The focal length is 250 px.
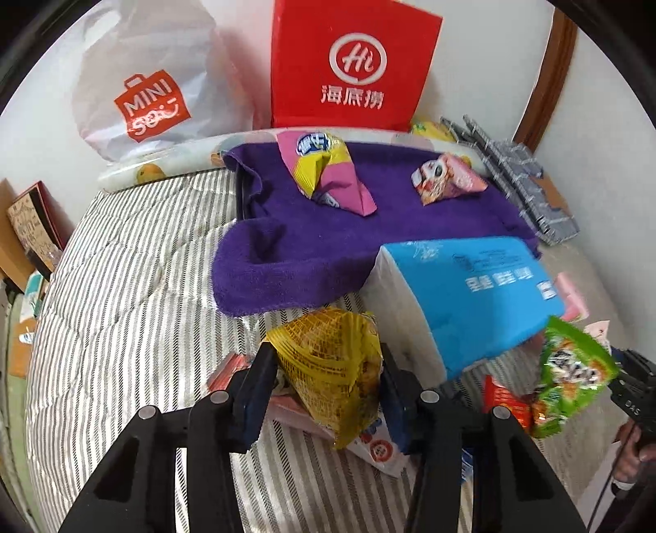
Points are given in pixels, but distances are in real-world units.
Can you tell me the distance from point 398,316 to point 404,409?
7.5 cm

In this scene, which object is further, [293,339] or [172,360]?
[172,360]

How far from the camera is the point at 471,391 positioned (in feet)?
0.48

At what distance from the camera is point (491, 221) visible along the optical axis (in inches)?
10.65

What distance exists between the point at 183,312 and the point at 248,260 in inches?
2.68

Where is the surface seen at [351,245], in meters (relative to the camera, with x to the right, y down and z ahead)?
(0.024, -0.033, 0.215)

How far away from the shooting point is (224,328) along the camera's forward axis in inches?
6.35

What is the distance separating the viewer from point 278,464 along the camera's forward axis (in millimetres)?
112

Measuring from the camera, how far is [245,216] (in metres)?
0.20

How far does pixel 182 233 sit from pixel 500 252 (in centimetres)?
27.5

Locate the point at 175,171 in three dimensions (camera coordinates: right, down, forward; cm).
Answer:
(-18.8, -14.4, 25.7)

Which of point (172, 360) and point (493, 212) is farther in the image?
point (493, 212)

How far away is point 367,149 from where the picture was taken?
30.1cm

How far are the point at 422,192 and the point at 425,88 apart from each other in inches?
12.84

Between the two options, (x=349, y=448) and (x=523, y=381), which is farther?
(x=523, y=381)

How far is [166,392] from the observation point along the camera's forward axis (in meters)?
0.13

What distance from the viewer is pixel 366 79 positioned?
27.2 cm

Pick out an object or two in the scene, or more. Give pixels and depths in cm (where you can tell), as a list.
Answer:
- plastic bag (139, 82)
- tissue pack (471, 294): 12.4 cm
- towel (328, 238): 21.8 cm
- paper bag (353, 62)
